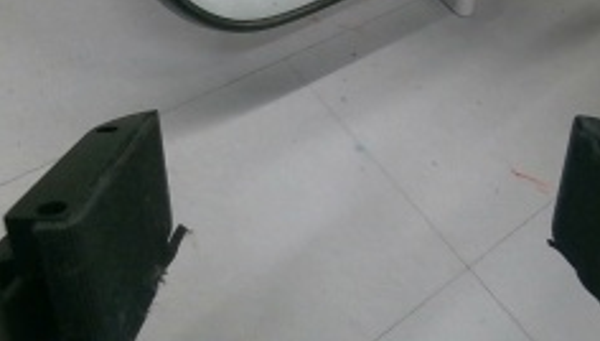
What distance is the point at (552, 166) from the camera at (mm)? approx. 185 millimetres
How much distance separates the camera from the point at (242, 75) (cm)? approx. 18.9 centimetres
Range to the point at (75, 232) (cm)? approx. 7.1 centimetres
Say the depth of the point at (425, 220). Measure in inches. approx. 6.6 inches
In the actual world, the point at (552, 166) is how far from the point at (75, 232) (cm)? approx. 16.3 centimetres
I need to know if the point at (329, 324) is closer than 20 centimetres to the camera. yep
